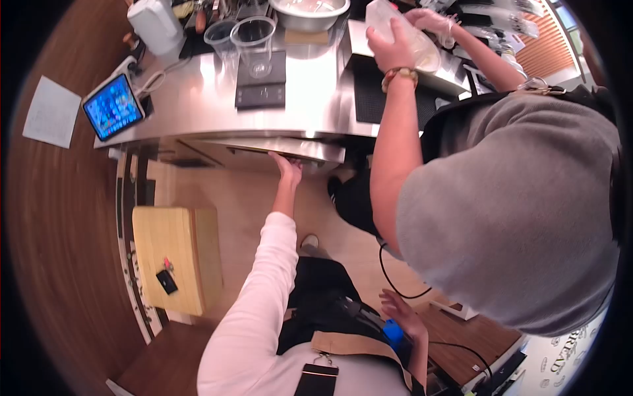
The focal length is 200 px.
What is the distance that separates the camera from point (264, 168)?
1082mm

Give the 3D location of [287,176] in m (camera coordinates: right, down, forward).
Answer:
(-0.075, -0.051, 0.523)

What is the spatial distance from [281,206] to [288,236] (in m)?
0.090

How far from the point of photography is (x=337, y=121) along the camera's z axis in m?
0.691

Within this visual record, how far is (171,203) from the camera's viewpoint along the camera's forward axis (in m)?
1.130

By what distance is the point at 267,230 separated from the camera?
38.0cm

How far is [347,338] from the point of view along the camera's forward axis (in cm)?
23.2

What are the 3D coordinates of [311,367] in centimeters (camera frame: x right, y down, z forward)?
(-0.6, 20.0, 17.6)

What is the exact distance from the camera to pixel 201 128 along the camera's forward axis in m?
1.053

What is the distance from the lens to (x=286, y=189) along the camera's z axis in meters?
0.498

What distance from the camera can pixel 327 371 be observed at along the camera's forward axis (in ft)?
0.553

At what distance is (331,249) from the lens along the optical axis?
4.046 ft

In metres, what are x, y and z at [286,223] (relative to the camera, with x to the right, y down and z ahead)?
(-0.060, 0.055, 0.406)
